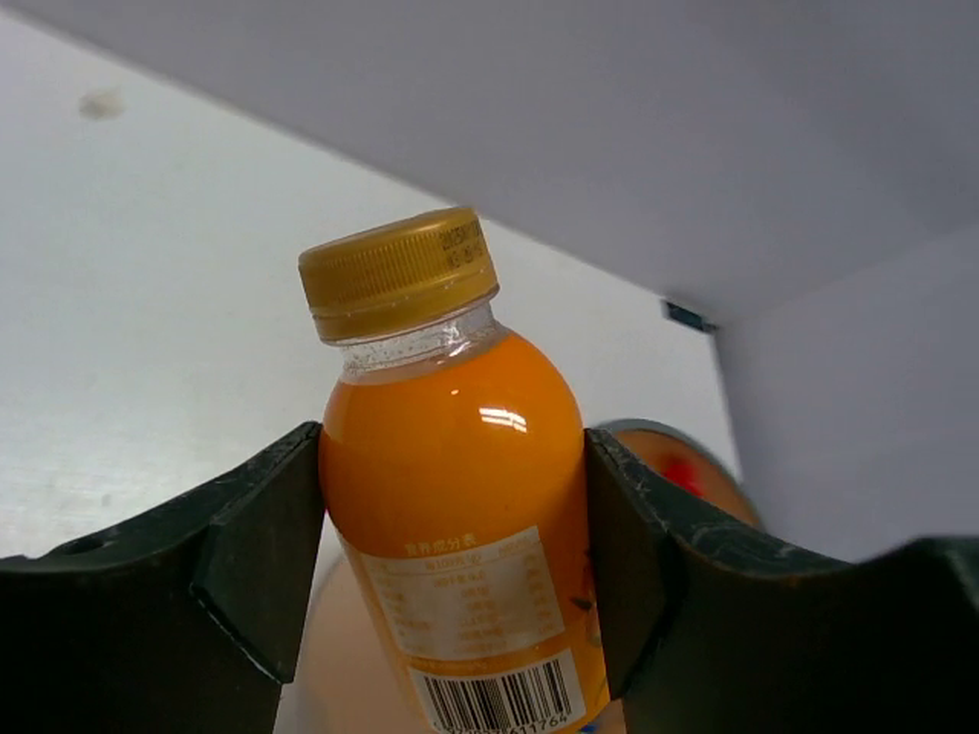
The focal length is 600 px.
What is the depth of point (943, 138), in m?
0.620
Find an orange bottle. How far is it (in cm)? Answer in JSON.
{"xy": [453, 451], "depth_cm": 11.3}
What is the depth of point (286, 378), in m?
0.483
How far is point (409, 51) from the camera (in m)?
0.491
